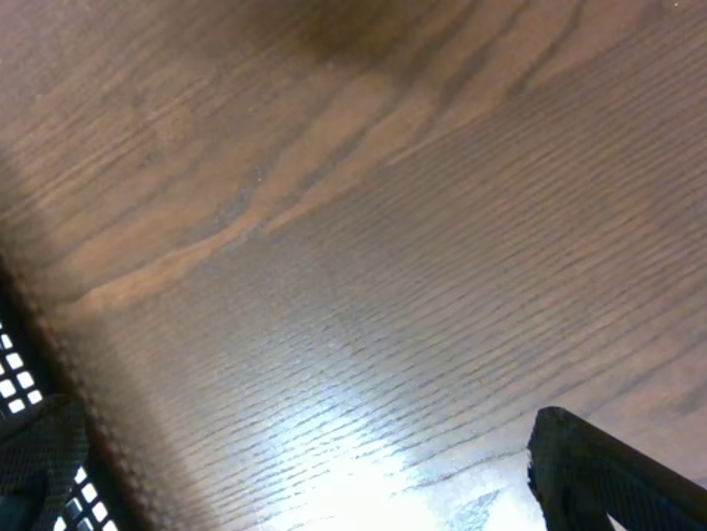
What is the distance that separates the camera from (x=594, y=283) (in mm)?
251

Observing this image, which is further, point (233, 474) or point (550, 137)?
point (233, 474)

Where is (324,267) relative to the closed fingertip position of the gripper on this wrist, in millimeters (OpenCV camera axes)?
(-6, -33, 163)

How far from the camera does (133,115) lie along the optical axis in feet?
0.835

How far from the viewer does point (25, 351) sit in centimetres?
26.0

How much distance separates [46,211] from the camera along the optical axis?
0.263 metres

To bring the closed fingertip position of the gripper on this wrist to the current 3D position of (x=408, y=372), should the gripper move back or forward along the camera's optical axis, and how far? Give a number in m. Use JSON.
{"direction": "forward", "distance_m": 0.166}

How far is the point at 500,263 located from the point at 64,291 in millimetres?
247

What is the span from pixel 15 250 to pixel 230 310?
0.138m

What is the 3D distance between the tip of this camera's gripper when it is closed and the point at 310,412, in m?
0.178

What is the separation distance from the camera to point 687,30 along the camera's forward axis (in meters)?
0.238

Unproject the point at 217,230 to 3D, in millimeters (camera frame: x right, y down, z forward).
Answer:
(-76, -19, 258)

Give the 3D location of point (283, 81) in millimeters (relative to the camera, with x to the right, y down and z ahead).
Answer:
(-37, -97, 249)

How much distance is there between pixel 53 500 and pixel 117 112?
9.03 inches

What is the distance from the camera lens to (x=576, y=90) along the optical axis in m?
0.243

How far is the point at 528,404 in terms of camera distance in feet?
0.850

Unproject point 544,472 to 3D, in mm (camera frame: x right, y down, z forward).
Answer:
(36, 40, 96)

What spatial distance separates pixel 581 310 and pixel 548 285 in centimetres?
2.0

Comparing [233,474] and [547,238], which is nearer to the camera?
[547,238]

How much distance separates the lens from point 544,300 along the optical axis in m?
0.253

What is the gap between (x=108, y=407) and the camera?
272 mm

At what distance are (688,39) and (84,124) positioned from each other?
0.310m

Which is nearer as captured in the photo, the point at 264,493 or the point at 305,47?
the point at 305,47

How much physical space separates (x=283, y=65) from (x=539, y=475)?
22.3 centimetres

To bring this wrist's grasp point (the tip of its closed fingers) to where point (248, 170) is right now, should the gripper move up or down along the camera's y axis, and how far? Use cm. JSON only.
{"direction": "up", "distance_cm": 8.6}
